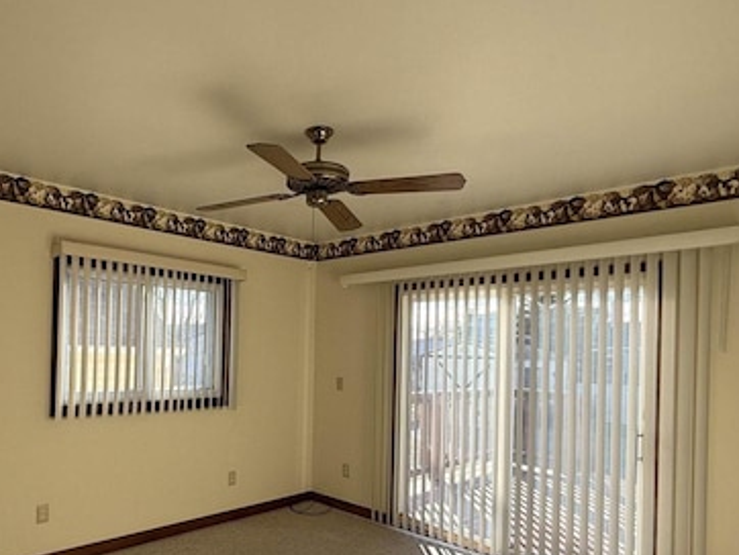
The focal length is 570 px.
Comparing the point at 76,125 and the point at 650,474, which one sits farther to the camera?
the point at 650,474

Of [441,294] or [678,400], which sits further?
[441,294]

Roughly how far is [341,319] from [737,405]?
2.66 meters

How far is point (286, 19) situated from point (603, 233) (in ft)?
8.38

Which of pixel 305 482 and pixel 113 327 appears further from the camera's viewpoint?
pixel 305 482

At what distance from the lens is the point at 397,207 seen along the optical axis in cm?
401

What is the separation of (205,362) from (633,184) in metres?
2.92

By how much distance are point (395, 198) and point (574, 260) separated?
110 centimetres

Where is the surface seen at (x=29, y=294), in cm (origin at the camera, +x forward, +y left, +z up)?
(308, 200, -9)

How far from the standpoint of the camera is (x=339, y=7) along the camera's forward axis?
177cm

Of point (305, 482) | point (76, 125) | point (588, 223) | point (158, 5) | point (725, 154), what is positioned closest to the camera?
point (158, 5)

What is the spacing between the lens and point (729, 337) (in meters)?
3.25

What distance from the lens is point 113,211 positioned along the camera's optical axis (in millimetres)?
3588

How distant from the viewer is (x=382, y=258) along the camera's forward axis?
4.71 m

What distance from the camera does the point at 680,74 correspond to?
7.64 ft

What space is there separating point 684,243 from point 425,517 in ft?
7.79

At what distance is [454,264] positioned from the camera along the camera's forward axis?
4.10 metres

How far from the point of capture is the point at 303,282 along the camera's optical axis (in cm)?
501

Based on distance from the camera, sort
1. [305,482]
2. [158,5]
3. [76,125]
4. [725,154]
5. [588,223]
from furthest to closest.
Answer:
1. [305,482]
2. [588,223]
3. [725,154]
4. [76,125]
5. [158,5]

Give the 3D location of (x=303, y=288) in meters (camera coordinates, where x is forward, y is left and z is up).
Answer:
(5.00, 0.61, -0.11)

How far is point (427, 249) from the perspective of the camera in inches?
176

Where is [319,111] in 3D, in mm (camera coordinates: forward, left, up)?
(2412, 225, 658)

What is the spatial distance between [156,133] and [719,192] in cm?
285
